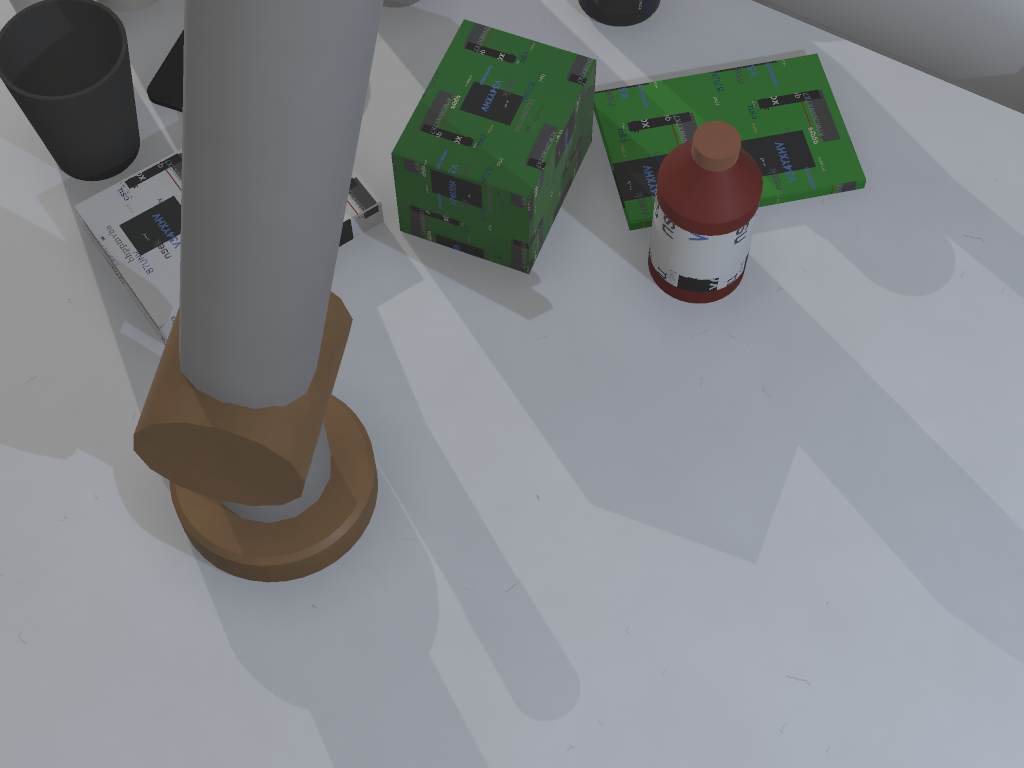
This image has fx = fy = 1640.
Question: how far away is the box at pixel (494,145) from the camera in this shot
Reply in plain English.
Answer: 1.086 meters or so.

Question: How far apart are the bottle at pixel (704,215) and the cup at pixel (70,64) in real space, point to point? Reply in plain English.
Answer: ~0.472 meters

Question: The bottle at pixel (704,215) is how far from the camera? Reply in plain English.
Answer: Around 1.047 meters.

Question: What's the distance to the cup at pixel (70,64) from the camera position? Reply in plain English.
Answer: About 1.173 meters.

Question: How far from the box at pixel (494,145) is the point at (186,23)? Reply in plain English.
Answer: approx 0.464 meters

